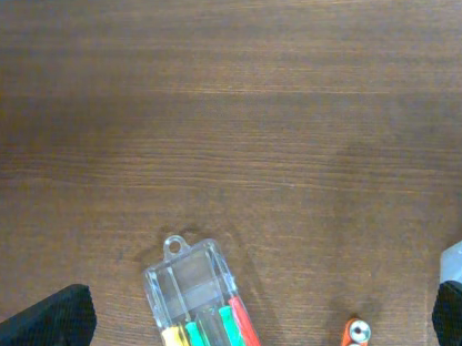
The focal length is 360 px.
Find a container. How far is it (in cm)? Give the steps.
Pixel: (210, 338)
Endpoints: (158, 324), (238, 295)
Size in pixels = sqrt((238 - 158)**2 + (324 - 295)**2) = 85 px
True size ~ 7.3 cm
Depth = focal length * true size / size in pixels = 360 * 7.3 / 85 = 30.9 cm
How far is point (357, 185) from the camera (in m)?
0.336
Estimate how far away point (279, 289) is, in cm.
31.2
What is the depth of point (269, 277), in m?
0.316
